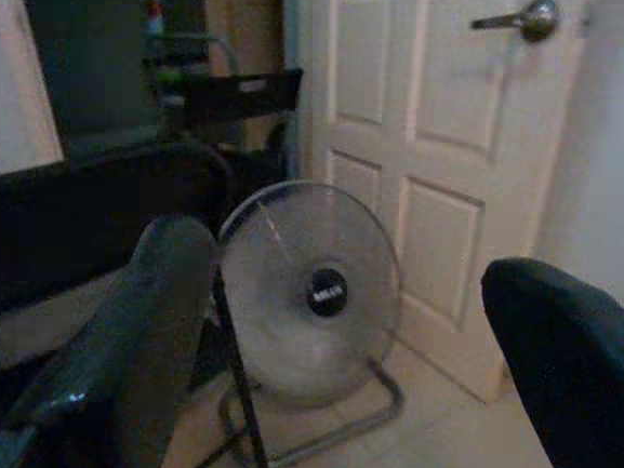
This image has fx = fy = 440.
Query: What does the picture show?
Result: A round fan on a metal stand sits on a light floor in front of a pale panelled door, with dark furniture to the left and two dark gripper fingers in the foreground.
Query: camera to the white panelled door seen at x=443, y=154 longer than camera to the point at x=535, y=149?
Result: yep
Query: Could you estimate how far the floor fan seen at x=310, y=295 is from the camera? I need it in inches.
Result: about 31.5 inches
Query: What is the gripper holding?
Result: The gripper isn't holding anything.
Query: how far away is the point at x=279, y=364 from the camera in this shot
I need it in inches.
Result: about 30.9 inches
Query: What's the as-the-crow-flies distance from the floor fan seen at x=310, y=295 to the white panelled door seen at x=443, y=154? I need it in inches.
Result: about 16.2 inches
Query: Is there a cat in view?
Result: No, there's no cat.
